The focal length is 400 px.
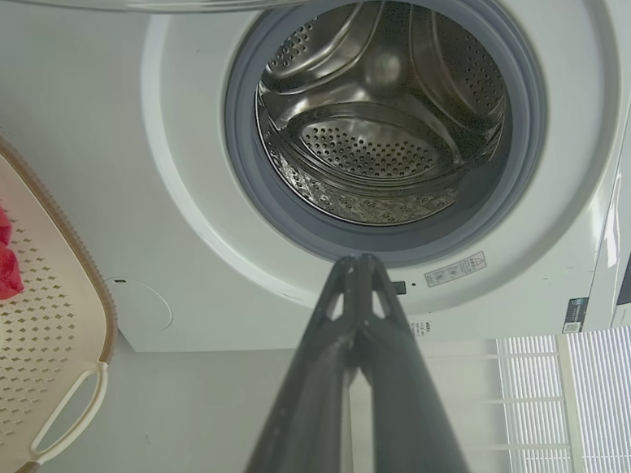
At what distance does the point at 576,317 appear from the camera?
503 mm

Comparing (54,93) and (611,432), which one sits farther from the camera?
(611,432)

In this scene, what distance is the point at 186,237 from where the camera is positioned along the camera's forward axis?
0.547m

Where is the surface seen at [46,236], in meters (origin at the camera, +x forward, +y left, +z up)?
(0.474, 0.295, -0.001)

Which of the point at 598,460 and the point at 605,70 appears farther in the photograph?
the point at 598,460

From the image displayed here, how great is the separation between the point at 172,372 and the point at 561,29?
873 millimetres

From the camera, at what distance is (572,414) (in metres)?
1.601

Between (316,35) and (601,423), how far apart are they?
1.939m

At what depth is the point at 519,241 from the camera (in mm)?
473

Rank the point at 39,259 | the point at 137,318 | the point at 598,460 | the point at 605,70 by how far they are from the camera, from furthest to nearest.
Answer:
the point at 598,460 → the point at 137,318 → the point at 39,259 → the point at 605,70

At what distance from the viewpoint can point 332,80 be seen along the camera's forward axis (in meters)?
0.792

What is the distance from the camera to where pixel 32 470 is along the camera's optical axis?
38.4cm

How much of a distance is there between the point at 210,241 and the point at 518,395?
176.5 centimetres

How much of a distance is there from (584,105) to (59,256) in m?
0.590

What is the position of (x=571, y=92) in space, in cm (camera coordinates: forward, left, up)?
(36.9, -25.2, 14.4)

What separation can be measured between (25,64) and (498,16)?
48.1 centimetres

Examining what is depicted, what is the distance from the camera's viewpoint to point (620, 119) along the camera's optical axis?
1.190 feet

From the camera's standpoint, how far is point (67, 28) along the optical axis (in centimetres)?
42.0

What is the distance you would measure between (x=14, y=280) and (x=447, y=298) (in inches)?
19.93

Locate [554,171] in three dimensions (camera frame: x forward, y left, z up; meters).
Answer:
(0.415, -0.263, 0.073)

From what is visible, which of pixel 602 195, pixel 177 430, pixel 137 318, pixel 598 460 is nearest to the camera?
pixel 602 195

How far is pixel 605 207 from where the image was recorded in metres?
0.415

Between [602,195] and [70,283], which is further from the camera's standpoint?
[70,283]
